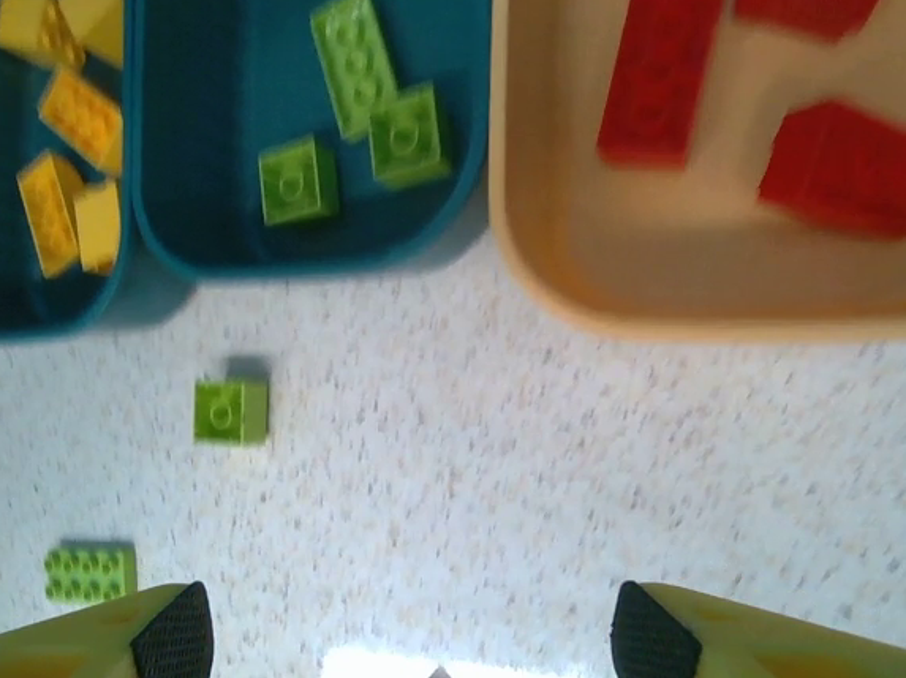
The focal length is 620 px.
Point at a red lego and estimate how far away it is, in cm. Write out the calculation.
Position in the image: (669, 33)
Opposite edges: (615, 68), (701, 89)
Size in the image = √((701 - 615)² + (89 - 68)²) = 89 px
True size ≈ 3.2 cm
Distance from the camera = focal length · true size / size in the image = 620 · 3.2 / 89 = 22.3 cm
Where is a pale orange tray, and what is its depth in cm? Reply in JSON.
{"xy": [655, 255], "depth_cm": 24.6}
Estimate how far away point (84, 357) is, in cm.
37.8
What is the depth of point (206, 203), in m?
0.31
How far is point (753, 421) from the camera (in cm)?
23.3
